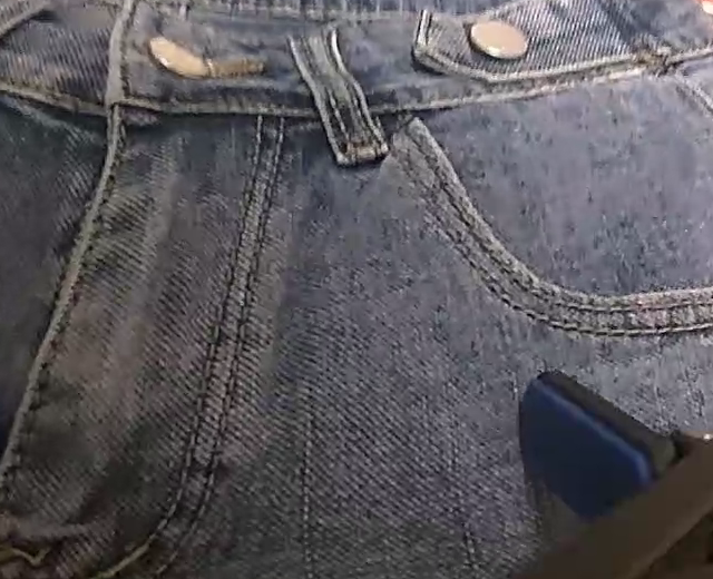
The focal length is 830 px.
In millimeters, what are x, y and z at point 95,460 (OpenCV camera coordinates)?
(-46, 31, 141)

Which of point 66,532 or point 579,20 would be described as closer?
point 66,532

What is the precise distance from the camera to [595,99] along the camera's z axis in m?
0.215

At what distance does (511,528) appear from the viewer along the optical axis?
14.4 centimetres

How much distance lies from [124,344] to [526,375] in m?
0.079

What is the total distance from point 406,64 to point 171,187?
0.079 m

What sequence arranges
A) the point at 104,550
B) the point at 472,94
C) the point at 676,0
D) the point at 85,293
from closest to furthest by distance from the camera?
the point at 104,550, the point at 85,293, the point at 472,94, the point at 676,0

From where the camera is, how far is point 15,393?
145mm

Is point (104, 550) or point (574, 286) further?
point (574, 286)

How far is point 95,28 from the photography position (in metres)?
0.202

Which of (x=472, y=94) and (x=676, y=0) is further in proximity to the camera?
(x=676, y=0)

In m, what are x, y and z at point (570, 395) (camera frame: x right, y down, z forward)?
(0.032, 0.016, 0.119)

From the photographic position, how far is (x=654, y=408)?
6.41 inches

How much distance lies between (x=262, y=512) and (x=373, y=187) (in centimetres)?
7.9

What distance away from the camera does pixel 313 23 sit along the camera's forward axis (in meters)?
0.228

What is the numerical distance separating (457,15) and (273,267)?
4.68 inches

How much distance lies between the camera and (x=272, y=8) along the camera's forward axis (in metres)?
0.230

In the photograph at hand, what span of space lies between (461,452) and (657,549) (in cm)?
8.5

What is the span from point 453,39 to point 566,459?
0.466 feet

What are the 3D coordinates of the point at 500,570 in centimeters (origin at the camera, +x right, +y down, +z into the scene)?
(2.6, 5.0, 13.9)

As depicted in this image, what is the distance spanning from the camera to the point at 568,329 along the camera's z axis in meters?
0.172

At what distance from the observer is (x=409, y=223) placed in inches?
7.12

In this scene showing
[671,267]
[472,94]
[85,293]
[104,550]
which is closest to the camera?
[104,550]
